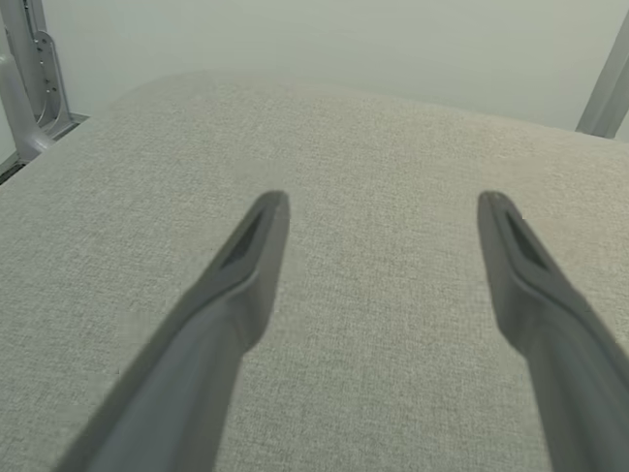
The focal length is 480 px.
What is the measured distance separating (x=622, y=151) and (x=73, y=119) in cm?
97.0

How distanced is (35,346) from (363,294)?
0.562 feet

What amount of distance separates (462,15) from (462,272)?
0.557m

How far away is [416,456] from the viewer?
0.226 metres

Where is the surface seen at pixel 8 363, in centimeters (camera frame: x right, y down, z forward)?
(-14.7, 6.1, 24.9)

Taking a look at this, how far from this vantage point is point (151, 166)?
371 millimetres

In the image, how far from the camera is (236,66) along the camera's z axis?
2.709 ft

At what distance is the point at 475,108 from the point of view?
0.786m

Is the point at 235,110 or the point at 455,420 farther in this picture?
the point at 235,110

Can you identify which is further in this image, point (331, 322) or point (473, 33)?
point (473, 33)

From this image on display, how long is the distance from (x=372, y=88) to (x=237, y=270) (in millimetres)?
773

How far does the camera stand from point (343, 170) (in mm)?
376

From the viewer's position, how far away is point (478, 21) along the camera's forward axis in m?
0.694

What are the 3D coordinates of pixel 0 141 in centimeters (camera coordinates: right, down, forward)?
(-49.8, -15.3, 78.6)

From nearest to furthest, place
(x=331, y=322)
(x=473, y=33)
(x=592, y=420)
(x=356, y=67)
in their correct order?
(x=592, y=420)
(x=331, y=322)
(x=473, y=33)
(x=356, y=67)

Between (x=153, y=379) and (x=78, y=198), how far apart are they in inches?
12.26

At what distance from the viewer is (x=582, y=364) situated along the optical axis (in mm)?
64

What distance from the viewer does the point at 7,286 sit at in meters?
0.283

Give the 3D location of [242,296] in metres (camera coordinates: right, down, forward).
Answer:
(-0.012, 0.010, 0.083)

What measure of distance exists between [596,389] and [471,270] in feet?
0.817

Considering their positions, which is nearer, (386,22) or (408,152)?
(408,152)

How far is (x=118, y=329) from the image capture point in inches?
10.39

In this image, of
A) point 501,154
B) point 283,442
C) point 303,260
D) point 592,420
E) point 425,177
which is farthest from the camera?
point 501,154
